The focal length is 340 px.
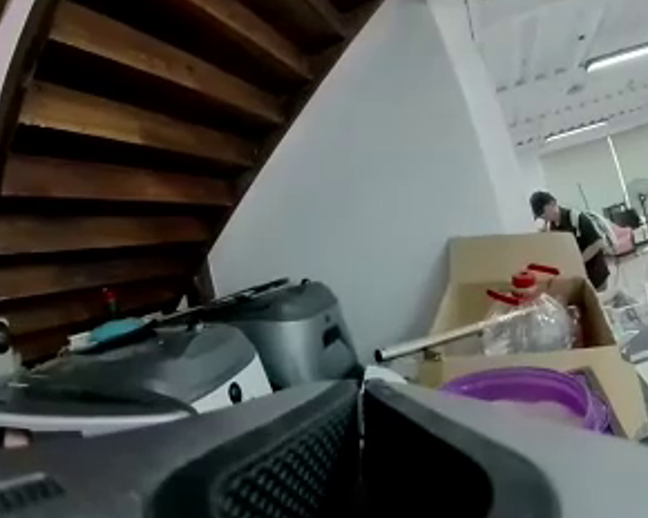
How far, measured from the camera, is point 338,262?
1.75 m

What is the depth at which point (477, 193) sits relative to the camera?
143.4 centimetres

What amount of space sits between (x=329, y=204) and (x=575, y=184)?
183.43 inches

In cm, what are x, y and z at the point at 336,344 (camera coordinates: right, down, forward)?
(4.9, 36.9, 144.3)

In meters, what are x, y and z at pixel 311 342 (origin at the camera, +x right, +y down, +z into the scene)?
(-0.050, 0.325, 1.310)

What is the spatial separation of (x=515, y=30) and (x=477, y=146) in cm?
172.2

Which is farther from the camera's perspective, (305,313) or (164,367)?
(305,313)

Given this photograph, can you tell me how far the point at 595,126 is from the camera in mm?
3664

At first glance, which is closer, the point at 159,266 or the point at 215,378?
the point at 215,378

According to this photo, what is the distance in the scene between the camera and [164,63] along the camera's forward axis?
41.56 inches

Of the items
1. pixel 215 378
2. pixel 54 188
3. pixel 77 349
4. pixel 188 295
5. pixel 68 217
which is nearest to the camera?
pixel 215 378

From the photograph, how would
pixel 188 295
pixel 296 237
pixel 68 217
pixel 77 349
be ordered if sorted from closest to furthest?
1. pixel 77 349
2. pixel 68 217
3. pixel 296 237
4. pixel 188 295

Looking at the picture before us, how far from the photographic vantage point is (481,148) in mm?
1395

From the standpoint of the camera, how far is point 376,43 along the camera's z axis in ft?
4.88

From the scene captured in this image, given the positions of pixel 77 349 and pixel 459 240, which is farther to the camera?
pixel 459 240

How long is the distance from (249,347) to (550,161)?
531.1 cm

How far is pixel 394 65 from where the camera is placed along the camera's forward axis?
148.0 cm

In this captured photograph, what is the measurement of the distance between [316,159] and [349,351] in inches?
38.10

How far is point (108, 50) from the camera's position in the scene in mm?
863

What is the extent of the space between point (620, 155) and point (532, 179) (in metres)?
1.38

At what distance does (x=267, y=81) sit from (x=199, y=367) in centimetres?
137.9

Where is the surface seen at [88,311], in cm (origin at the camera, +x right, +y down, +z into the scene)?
(-131.1, 31.5, 172.3)

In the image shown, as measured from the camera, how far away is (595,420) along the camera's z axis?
8.03 inches
